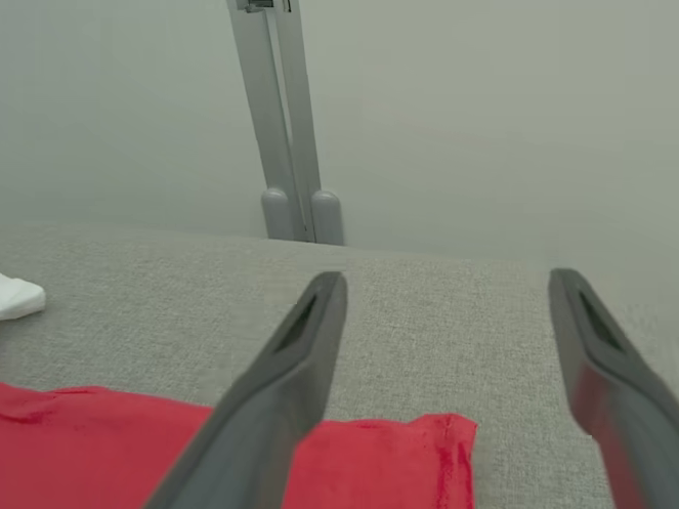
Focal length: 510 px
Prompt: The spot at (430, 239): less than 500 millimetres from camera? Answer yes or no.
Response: No

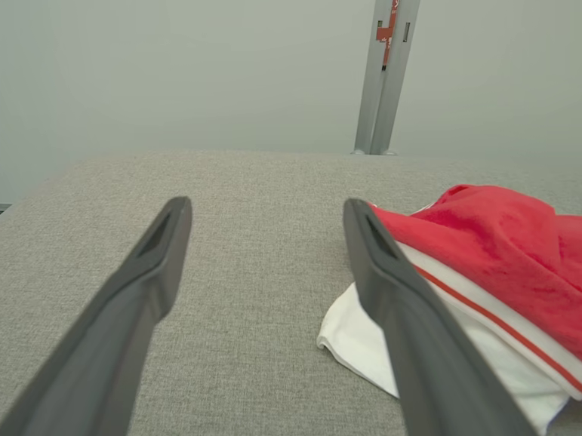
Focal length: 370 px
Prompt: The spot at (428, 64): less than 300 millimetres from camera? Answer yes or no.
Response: No

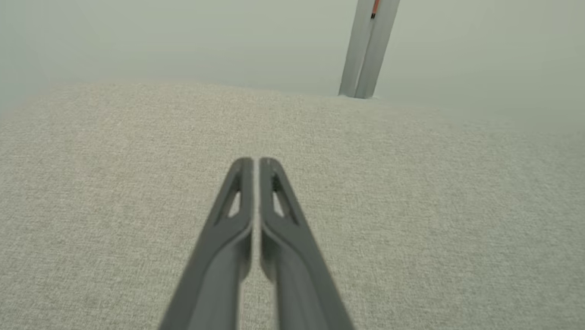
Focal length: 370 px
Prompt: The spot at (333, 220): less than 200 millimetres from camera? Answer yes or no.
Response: No

